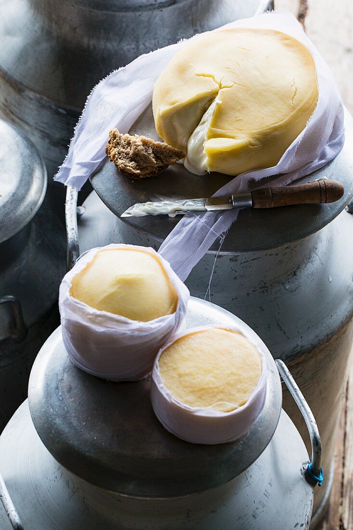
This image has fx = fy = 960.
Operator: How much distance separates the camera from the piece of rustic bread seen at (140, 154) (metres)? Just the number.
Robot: 0.923
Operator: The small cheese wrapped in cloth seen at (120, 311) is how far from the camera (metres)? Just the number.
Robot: 0.752
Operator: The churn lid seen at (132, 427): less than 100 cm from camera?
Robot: yes
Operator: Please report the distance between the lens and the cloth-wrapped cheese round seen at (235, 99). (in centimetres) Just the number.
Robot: 91.5
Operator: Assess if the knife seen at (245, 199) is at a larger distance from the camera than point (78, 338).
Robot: yes
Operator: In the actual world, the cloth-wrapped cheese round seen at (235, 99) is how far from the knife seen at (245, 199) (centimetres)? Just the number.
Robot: 9.6
